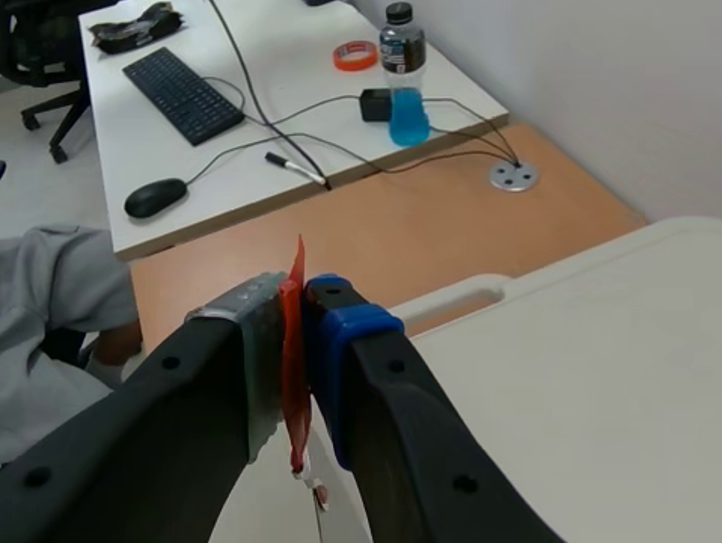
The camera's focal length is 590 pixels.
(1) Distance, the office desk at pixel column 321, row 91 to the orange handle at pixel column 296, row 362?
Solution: 1.106 m.
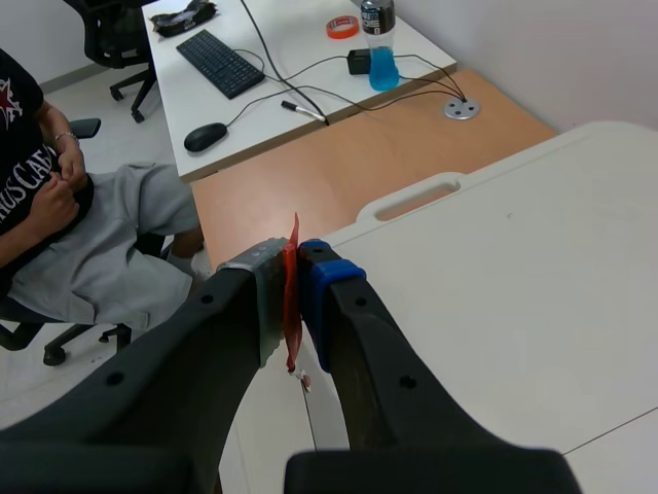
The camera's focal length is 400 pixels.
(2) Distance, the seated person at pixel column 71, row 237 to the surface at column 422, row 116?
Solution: 0.940 m.
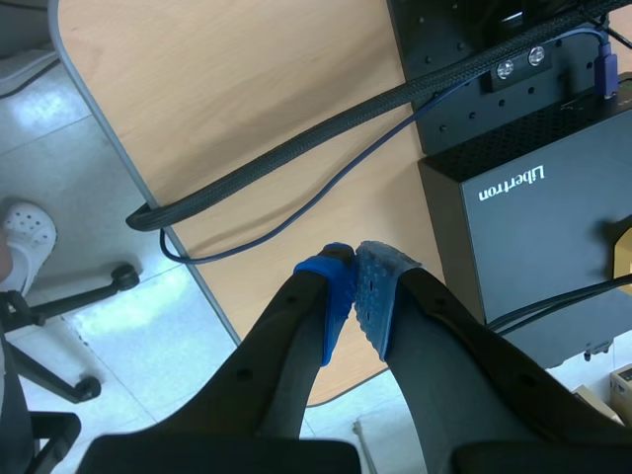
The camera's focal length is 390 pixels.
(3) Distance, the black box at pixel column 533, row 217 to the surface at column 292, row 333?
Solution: 0.310 m.
